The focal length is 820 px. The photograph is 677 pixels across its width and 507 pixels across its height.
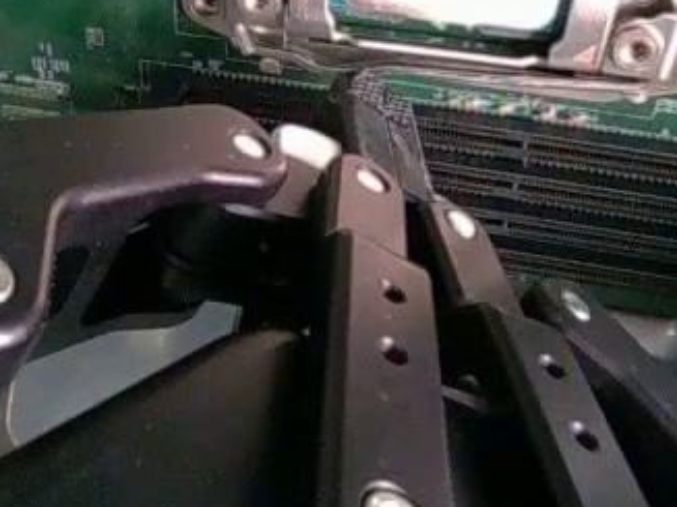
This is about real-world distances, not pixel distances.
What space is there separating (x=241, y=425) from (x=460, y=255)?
0.172ft

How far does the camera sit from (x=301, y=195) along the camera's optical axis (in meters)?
0.120

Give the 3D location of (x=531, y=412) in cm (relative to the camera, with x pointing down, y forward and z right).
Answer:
(1.7, 8.9, 2.0)

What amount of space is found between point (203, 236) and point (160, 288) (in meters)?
0.011

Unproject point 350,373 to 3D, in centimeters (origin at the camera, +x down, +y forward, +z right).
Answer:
(1.1, 8.1, 0.1)

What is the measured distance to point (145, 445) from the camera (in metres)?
0.073

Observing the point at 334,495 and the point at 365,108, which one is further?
the point at 365,108

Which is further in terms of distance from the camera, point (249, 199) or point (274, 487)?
point (249, 199)

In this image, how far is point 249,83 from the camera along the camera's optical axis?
0.552 ft

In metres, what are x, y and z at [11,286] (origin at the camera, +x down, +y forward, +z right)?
(0.003, 0.074, -0.030)

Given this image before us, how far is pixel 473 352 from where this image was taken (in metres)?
0.104

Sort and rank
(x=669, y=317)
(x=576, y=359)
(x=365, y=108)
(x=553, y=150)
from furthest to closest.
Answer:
(x=669, y=317), (x=553, y=150), (x=365, y=108), (x=576, y=359)

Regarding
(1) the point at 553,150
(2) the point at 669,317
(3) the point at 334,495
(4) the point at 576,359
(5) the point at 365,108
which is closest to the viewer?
(3) the point at 334,495

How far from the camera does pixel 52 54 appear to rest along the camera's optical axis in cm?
17.4

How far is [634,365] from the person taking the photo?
0.375ft

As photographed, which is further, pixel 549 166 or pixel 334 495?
pixel 549 166

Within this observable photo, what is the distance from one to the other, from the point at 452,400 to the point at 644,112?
8.9 cm

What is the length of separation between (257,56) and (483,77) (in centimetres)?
4.5

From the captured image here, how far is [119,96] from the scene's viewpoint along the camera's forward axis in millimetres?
178

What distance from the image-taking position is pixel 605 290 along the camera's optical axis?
0.186 meters

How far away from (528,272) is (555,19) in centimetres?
6.2

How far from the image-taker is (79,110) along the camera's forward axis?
18.3 centimetres

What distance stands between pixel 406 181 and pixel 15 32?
97 millimetres
